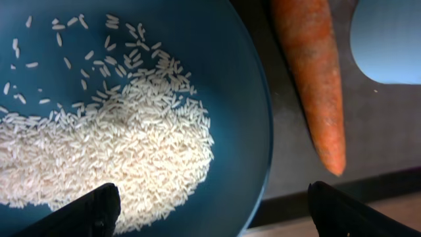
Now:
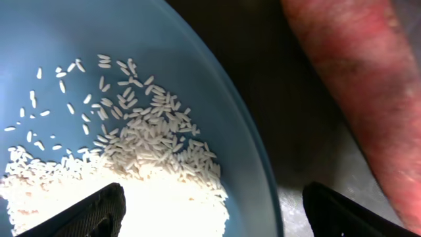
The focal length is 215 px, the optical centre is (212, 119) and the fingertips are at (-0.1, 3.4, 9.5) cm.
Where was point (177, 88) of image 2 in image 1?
[183, 54]
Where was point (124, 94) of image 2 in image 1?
[130, 55]
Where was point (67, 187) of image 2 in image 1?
[56, 141]
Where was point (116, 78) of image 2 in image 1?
[124, 39]
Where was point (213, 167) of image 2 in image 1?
[204, 120]
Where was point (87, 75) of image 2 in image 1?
[90, 32]
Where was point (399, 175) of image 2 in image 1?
[323, 122]
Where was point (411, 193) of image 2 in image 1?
[326, 132]
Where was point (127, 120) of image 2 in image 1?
[131, 79]
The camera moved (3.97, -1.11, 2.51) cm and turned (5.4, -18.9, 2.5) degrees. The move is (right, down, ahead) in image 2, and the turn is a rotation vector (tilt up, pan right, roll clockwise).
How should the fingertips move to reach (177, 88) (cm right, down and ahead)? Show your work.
Same point in image 1: (183, 54)
Lens distortion: small
Without the rotation = (183, 54) rotated by (-5.4, 18.9, -2.5) degrees = (252, 75)
Disparity in x = 252 - 177 = 75 px
Pixels from centre = 252 - 212 = 40 px
Depth = (focal length * move right - pixels from centre * move ahead) / disparity = (215 * 3.97 - 40 * 2.51) / 75 = (853.55 - 100.4) / 75 = 753.15 / 75 = 10.0 cm
Right of the camera = (x - centre x) * depth / focal length = (177 - 212) * 10.0 / 215 = -1.6 cm
Down from the camera = (y - centre y) * depth / focal length = (88 - 119) * 10.0 / 215 = -1.4 cm
From the fingertips = (right, down, depth) - fingertips = (-1.6, -1.4, 10.0) - (-0.1, 3.4, 9.5) = (-1.5, -4.8, 0.5) cm
Would the fingertips close on that exact spot? no
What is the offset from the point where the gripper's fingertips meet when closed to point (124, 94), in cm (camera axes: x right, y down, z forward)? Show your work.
Same point in image 1: (130, 55)
Lens distortion: small
Without the rotation = (130, 55) rotated by (-5.4, 18.9, -2.5) degrees = (203, 82)
Disparity in x = 203 - 124 = 79 px
Pixels from centre = 203 - 212 = -9 px
Depth = (focal length * move right - pixels from centre * move ahead) / disparity = (215 * 3.97 - (-9) * 2.51) / 79 = (853.55 - (-22.59)) / 79 = 876.14 / 79 = 11.1 cm
Right of the camera = (x - centre x) * depth / focal length = (124 - 212) * 11.1 / 215 = -4.5 cm
Down from the camera = (y - centre y) * depth / focal length = (94 - 119) * 11.1 / 215 = -1.3 cm
From the fingertips = (right, down, depth) - fingertips = (-4.5, -1.3, 11.1) - (-0.1, 3.4, 9.5) = (-4.4, -4.7, 1.6) cm
Would the fingertips close on that exact spot? no
